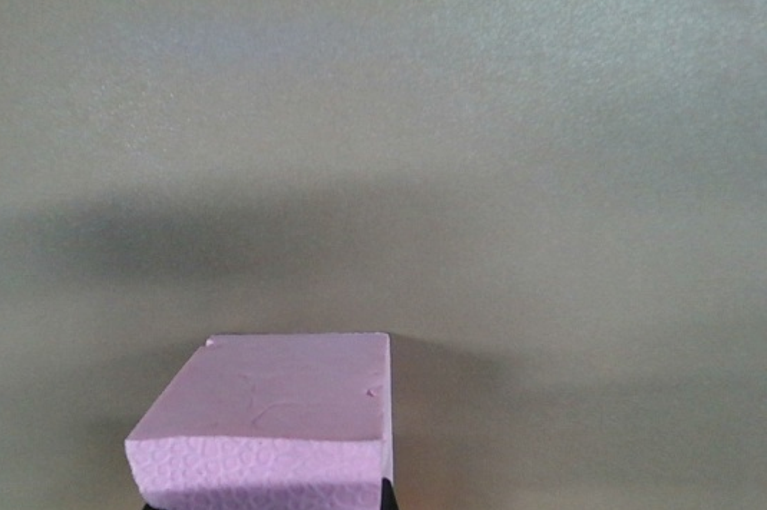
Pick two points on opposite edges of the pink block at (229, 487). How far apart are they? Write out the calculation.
Actual size ≈ 5.7 cm
Endpoints: (139, 487), (379, 487)
Apparent size = 379 − 139 = 240 px
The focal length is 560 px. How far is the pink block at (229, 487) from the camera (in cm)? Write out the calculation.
Depth = focal length × actual size ÷ apparent size = 560 × 5.7 ÷ 240 = 13.3 cm
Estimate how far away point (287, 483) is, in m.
0.125
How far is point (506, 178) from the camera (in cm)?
15.5
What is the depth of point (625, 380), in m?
0.166
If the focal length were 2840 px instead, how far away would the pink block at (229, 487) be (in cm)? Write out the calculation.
Depth = focal length × actual size ÷ apparent size = 2840 × 5.7 ÷ 240 = 67.5 cm
